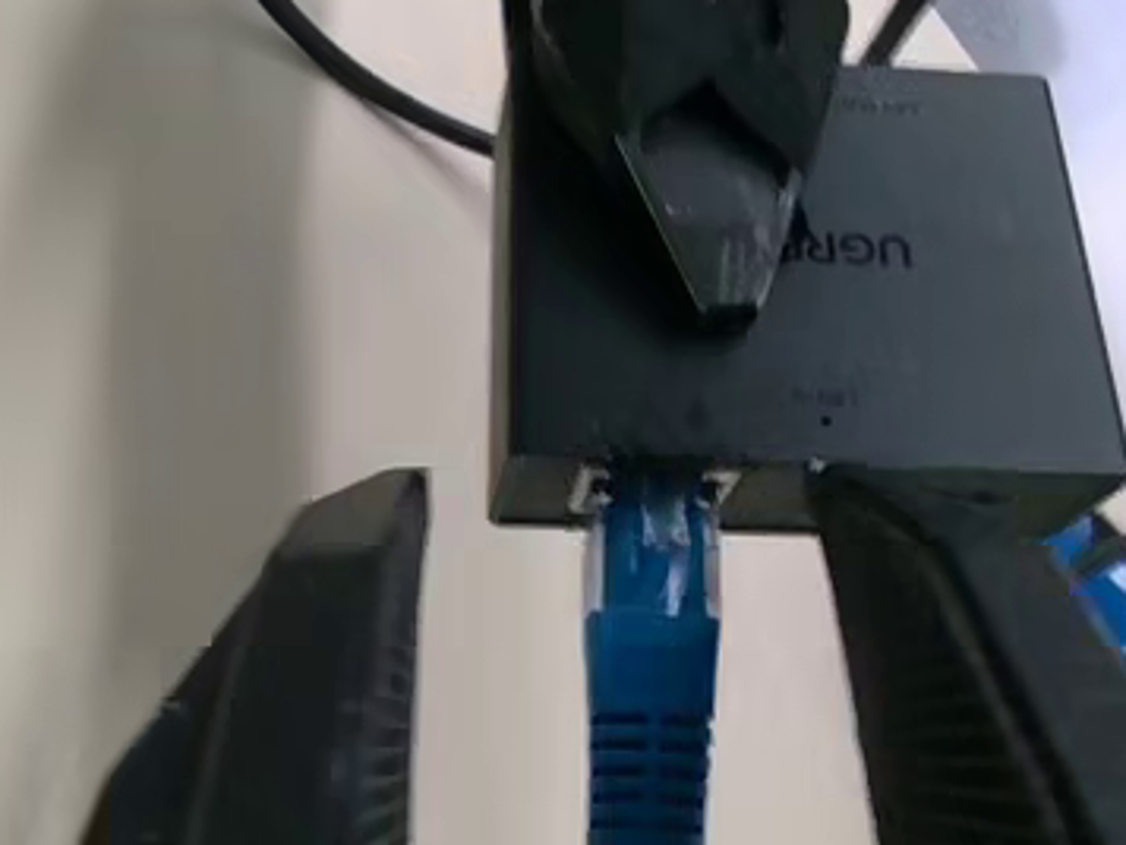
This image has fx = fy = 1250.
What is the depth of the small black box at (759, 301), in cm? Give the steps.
Real size ~ 5.6 cm
Endpoints: (496, 301), (1092, 301)
Apparent size = 1092 - 496 = 596 px
Depth = focal length * real size / apparent size = 1250 * 5.6 / 596 = 11.7 cm
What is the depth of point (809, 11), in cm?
11.4
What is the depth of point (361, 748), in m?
0.067
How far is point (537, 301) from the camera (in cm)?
11.0
